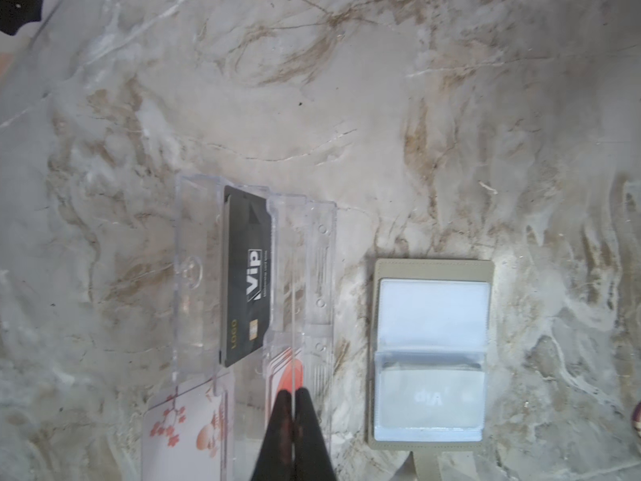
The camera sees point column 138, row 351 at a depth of 22 cm.
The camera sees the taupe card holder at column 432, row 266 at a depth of 25 cm.
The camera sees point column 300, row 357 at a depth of 24 cm.
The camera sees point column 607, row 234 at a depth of 28 cm.
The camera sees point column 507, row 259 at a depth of 26 cm.
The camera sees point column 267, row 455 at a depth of 6 cm.
